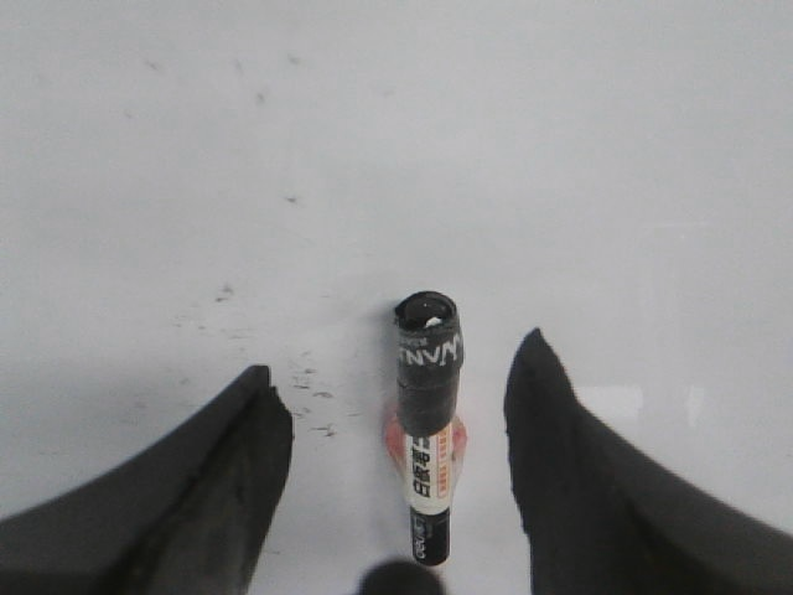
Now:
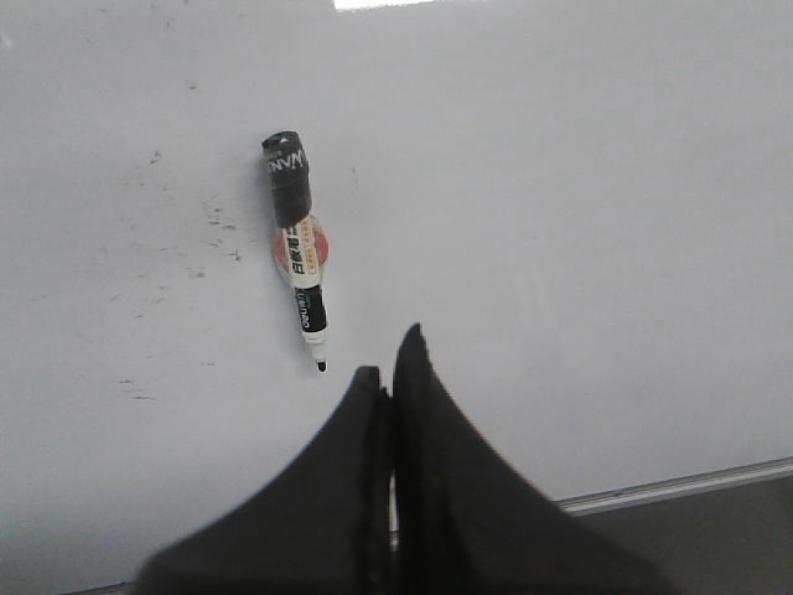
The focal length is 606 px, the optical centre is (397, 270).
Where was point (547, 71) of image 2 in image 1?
out of view
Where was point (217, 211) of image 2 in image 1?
[308, 372]
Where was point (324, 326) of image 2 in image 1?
[444, 558]
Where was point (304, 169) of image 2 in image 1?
[457, 362]
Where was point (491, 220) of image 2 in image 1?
[731, 425]
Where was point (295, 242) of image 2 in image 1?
[424, 457]
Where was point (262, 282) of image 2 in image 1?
[360, 466]
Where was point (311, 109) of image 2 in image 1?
[479, 248]
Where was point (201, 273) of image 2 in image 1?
hidden
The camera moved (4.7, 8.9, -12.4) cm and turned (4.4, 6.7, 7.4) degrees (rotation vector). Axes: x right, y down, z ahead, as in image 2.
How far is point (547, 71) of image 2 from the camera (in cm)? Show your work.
Match in image 1: out of view, so can't triangulate
Estimated depth ≈ 32.5 cm
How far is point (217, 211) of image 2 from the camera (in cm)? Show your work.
Match in image 1: (308, 372)
Lens distortion: small
With the camera's turn undone = (308, 372) rotated by (-4.4, -6.7, -7.4) degrees = (250, 439)
Parallax in y = 439 - 211 = 228 px
Pixels from centre = 439 - 270 = 169 px
Depth = (focal length · move down - pixels from centre · move ahead) / parallax = (606 · 8.9 - 169 · (-12.4)) / 228 = (5393.4 - (-2095.6)) / 228 = 7489 / 228 = 32.8 cm
